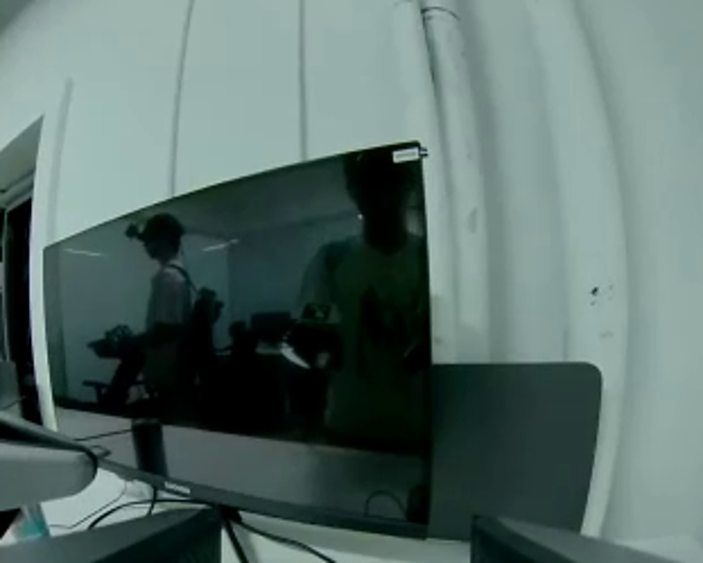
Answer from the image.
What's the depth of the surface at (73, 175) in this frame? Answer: 78.5 cm
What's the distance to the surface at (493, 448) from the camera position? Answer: 34.9 cm
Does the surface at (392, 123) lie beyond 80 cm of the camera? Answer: No
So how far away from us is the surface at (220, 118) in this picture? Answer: 65.5 cm
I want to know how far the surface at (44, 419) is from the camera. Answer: 69.1 cm
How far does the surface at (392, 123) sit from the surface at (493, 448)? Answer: 51.0 cm
